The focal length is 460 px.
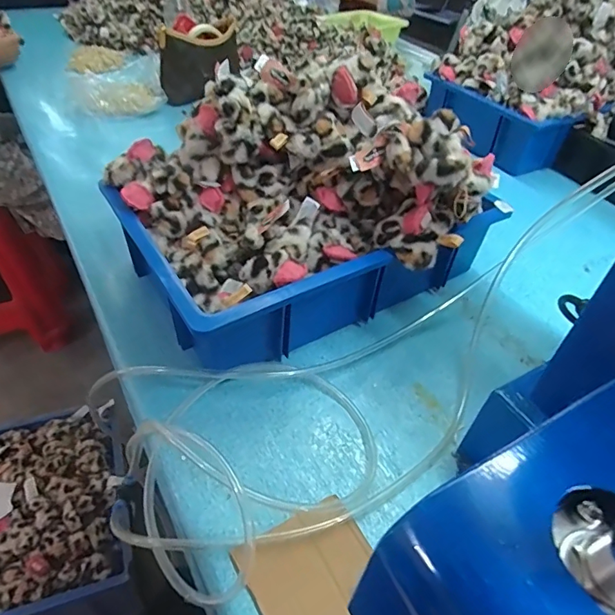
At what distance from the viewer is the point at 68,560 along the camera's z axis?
0.857 metres

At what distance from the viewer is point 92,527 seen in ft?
2.945

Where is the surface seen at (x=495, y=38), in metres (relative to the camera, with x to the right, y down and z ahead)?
(0.388, -0.556, 0.954)

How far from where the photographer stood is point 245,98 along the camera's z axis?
0.500m

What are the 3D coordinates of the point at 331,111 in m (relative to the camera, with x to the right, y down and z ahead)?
(0.027, -0.228, 0.539)

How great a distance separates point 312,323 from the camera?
56.1 centimetres

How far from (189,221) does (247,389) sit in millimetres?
204

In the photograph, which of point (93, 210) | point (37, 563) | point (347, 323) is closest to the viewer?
point (347, 323)

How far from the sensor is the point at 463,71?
97.2 centimetres

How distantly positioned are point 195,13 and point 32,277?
1007mm

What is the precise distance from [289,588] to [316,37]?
1.343 m

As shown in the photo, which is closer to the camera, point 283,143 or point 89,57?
point 283,143

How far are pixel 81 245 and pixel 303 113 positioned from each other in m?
0.394

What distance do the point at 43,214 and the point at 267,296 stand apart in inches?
44.61

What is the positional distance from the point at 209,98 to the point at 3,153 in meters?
0.937

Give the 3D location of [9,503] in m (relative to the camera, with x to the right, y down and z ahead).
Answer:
(-0.584, 0.384, 0.906)

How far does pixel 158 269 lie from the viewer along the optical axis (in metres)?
0.474

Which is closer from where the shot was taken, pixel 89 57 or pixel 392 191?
pixel 392 191

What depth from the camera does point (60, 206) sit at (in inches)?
30.36

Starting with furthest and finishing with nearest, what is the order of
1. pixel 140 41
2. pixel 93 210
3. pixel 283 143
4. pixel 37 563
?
1. pixel 140 41
2. pixel 37 563
3. pixel 93 210
4. pixel 283 143

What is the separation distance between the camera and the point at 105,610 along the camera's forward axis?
0.813 meters

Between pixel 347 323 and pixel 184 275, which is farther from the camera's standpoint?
pixel 347 323

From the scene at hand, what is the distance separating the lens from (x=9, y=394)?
1.367 meters
